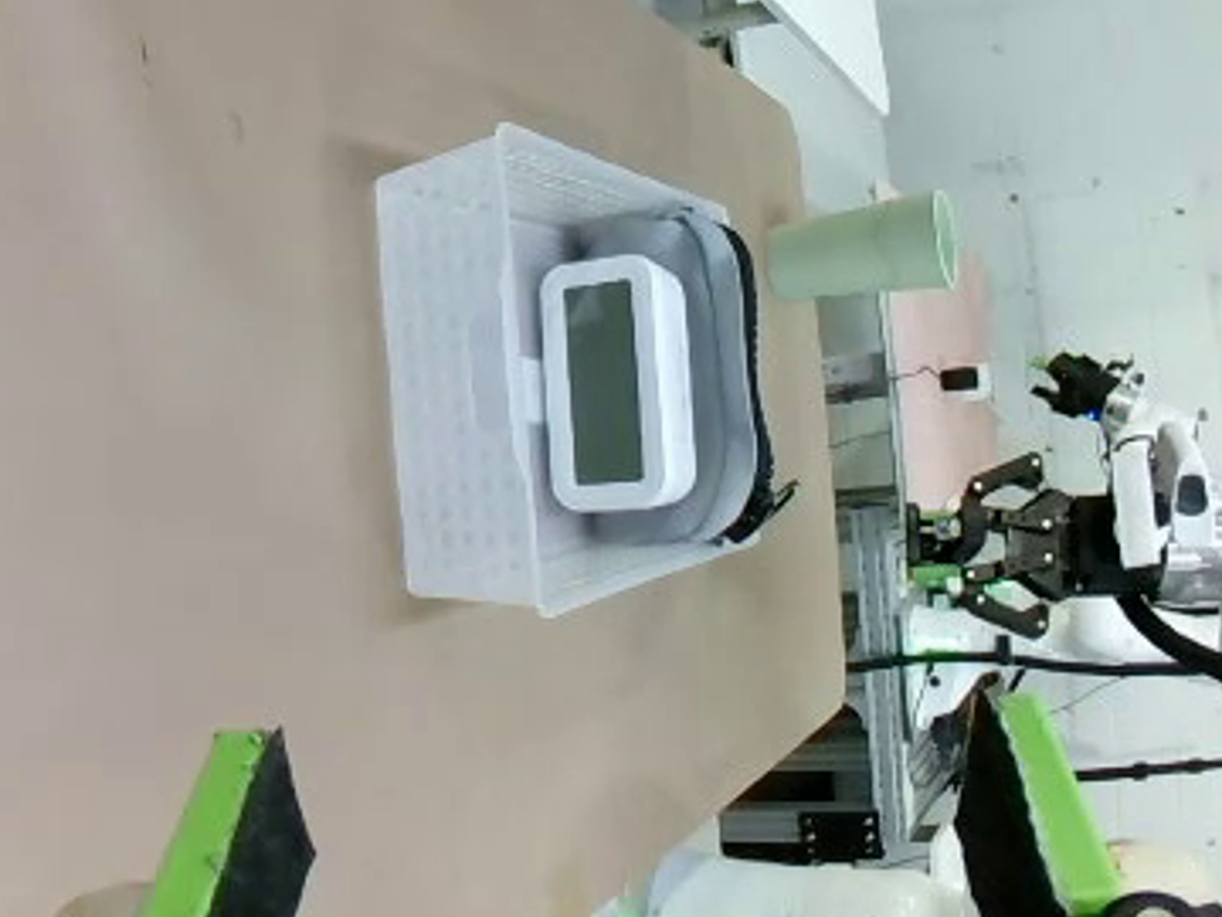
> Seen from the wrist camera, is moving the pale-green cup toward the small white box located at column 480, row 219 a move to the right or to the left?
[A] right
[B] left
B
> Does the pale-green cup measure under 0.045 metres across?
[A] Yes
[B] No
B
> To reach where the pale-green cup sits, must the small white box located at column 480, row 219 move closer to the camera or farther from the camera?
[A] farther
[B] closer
A
